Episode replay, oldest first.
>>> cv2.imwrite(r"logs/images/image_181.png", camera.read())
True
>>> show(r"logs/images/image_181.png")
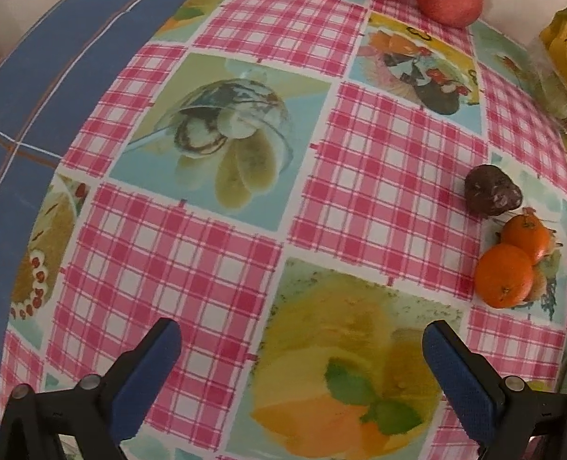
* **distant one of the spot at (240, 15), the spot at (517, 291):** the spot at (240, 15)
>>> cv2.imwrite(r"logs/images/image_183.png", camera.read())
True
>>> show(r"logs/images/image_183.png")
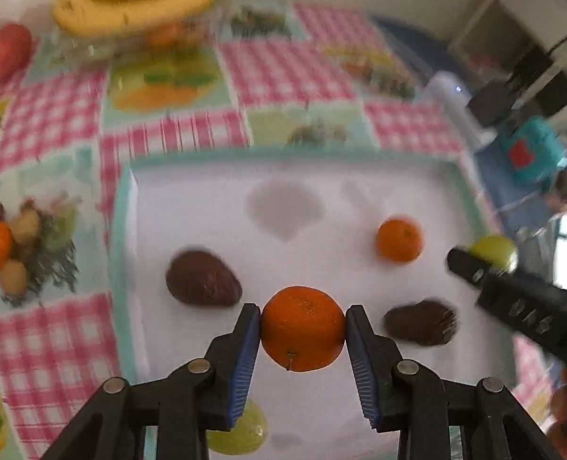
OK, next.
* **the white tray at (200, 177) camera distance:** 20.6 centimeters
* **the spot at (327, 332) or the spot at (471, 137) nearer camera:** the spot at (327, 332)
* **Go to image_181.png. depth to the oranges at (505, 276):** 12.7 centimeters
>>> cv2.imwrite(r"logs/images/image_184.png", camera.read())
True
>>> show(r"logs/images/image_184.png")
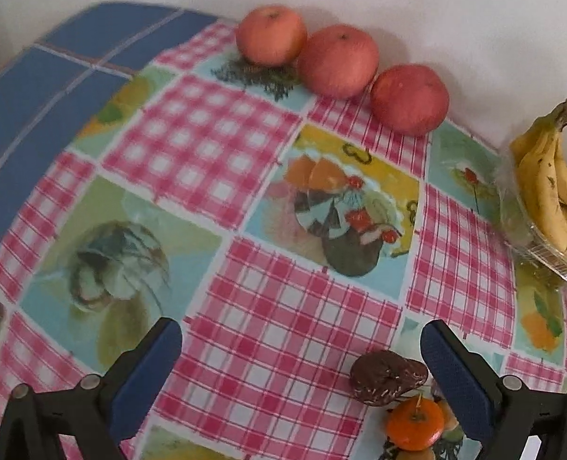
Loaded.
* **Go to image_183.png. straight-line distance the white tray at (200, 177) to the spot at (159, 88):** 10.9 centimeters
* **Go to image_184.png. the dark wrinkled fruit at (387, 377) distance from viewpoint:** 14.0 centimeters
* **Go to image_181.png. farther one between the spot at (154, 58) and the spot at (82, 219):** the spot at (154, 58)
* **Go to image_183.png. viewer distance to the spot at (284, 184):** 22.3 centimeters
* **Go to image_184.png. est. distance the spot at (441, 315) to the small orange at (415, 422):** 8.6 centimeters
